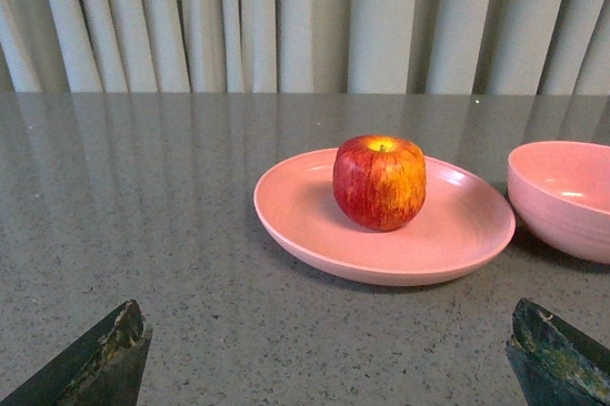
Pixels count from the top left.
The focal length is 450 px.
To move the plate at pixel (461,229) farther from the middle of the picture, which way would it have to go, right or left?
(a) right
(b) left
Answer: (a) right
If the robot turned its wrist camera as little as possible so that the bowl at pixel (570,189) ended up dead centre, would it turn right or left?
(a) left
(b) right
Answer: (b) right
